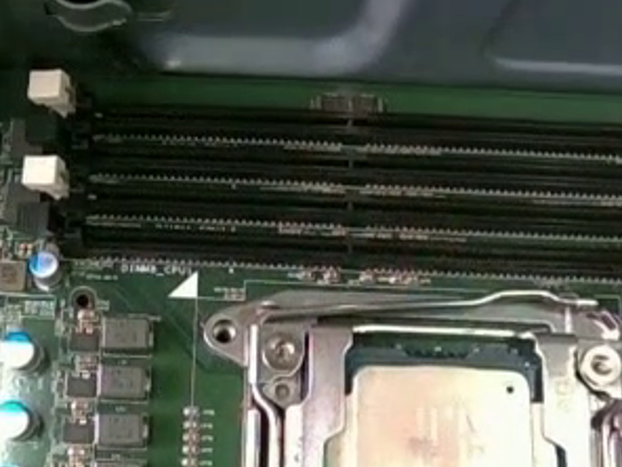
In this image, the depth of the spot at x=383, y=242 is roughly 19 cm.
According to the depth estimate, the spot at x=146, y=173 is 19 cm from the camera.
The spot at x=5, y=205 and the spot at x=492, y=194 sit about 11 cm from each other.
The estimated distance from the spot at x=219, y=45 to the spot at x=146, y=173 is 4 cm.
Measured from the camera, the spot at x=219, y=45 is 20 cm away.
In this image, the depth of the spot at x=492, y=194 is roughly 20 cm.
